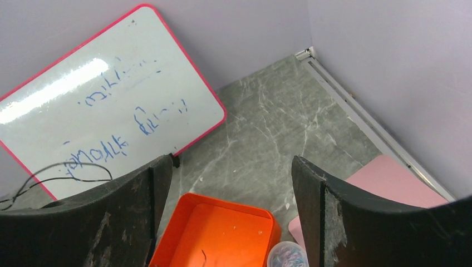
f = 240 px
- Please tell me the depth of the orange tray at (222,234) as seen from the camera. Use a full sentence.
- Along the camera's viewing axis, the orange tray at (222,234) is 435 millimeters out.
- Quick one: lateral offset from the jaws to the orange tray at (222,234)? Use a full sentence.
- The sideways correction needed to align the end effector with the orange tray at (222,234) is 26 millimeters to the left.
